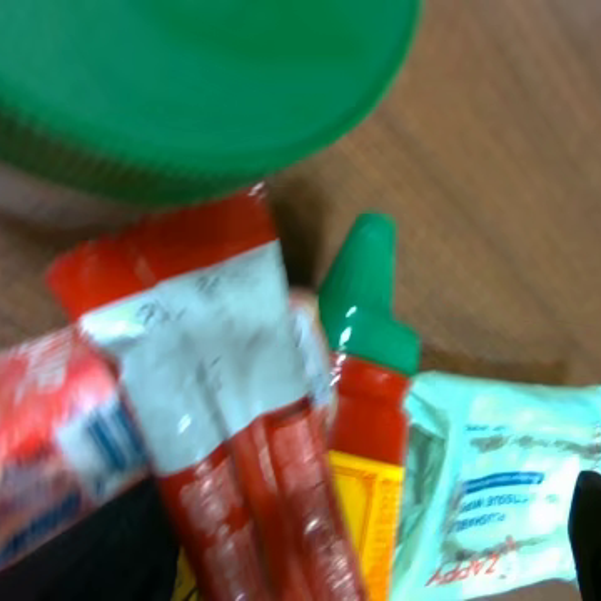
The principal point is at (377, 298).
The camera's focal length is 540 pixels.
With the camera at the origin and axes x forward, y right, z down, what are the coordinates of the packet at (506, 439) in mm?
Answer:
[174, 42, 45]
